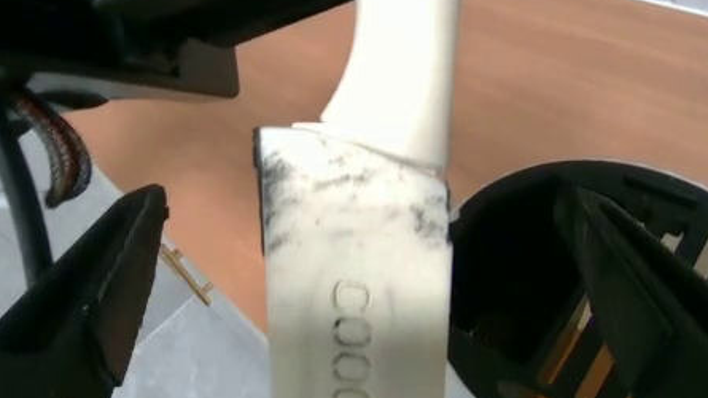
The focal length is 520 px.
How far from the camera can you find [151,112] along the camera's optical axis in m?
0.713

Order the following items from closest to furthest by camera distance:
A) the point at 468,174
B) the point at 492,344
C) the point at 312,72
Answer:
the point at 492,344
the point at 468,174
the point at 312,72

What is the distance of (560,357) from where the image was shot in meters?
0.215

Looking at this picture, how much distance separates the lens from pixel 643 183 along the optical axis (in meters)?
0.246

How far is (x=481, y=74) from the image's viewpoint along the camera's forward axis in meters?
0.635

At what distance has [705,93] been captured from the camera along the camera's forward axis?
0.559 metres

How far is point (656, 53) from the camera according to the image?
1.985 ft

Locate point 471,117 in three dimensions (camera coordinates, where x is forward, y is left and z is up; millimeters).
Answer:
(593, -131, 92)

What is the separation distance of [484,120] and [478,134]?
0.024 m

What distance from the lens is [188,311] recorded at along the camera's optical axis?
1.423 m

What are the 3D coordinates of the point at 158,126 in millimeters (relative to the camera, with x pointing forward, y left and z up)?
(693, 267, 99)

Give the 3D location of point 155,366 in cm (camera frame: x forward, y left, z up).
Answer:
(136.7, 54.2, -45.7)

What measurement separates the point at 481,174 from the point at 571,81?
17.6 centimetres

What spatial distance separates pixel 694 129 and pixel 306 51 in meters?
0.471

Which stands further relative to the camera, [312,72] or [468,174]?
[312,72]

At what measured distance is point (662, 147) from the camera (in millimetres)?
524

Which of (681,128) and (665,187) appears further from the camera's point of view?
(681,128)

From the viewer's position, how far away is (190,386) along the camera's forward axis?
4.325 ft

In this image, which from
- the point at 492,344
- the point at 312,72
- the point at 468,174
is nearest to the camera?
the point at 492,344

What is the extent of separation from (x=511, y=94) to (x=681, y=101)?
0.556 ft

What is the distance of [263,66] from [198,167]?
193 mm

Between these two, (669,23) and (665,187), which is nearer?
(665,187)

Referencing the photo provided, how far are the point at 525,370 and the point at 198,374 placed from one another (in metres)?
1.279
